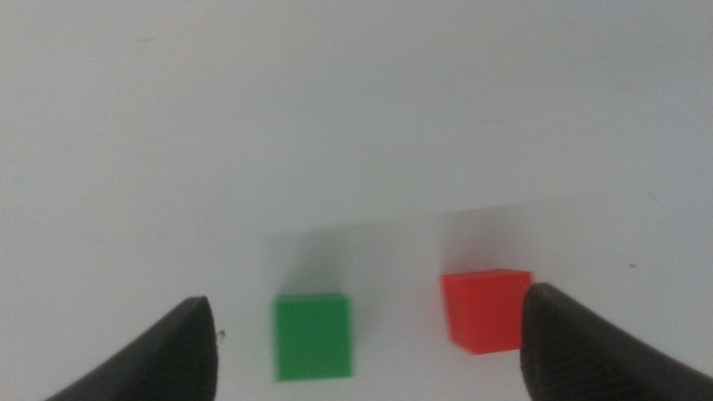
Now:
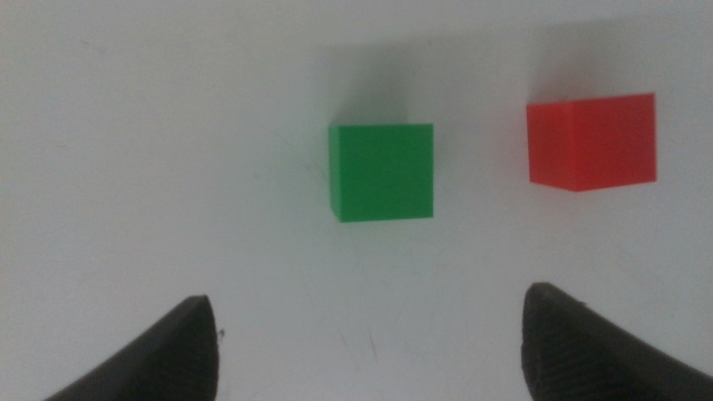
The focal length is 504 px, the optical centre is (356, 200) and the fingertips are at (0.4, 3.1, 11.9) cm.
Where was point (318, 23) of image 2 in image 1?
[267, 217]
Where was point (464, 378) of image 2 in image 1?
out of view
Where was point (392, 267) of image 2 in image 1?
out of view
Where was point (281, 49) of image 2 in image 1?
[238, 238]
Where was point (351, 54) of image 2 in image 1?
[293, 239]
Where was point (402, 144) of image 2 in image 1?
[326, 315]
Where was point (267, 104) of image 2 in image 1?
[226, 281]
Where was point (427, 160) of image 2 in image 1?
[347, 328]
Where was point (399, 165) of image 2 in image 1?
[324, 332]
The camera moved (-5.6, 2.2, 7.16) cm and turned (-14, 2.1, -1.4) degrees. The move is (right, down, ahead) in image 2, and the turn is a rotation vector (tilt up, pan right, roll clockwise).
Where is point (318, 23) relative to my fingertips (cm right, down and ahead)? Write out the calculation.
Match in image 1: (267, 217)
Lens distortion: small
Without the rotation = (267, 217) rotated by (14, -2.1, 1.4) degrees = (247, 89)
Shift in x = 247 - 318 = -71 px
Pixels from centre = 247 - 356 = -109 px
Depth = (focal length * move right - pixels from centre * move ahead) / shift = (504 * (-5.6) - (-109) * 7.16) / (-71) = (-2822.4 - (-780.44)) / (-71) = -2041.96 / (-71) = 28.8 cm
Right of the camera = (x - centre x) * depth / focal length = (318 - 356) * 28.8 / 504 = -2.2 cm
Down from the camera = (y - centre y) * depth / focal length = (23 - 200) * 28.8 / 504 = -10.1 cm
From the fingertips = (right, down, depth) - fingertips = (-2.2, -10.1, 28.8) - (0.4, 3.1, 11.9) = (-2.6, -13.2, 16.9) cm
Would the fingertips close on that exact spot? no
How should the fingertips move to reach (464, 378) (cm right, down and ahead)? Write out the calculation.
Match in image 1: out of view, so can't triangulate
Depth ≈ 32.3 cm
Right of the camera = (x - centre x) * depth / focal length = (464 - 356) * 32.3 / 504 = 6.9 cm
Down from the camera = (y - centre y) * depth / focal length = (378 - 200) * 32.3 / 504 = 11.4 cm
From the fingertips = (right, down, depth) - fingertips = (6.9, 11.4, 32.3) - (0.4, 3.1, 11.9) = (6.5, 8.3, 20.4) cm
Would the fingertips close on that exact spot? no
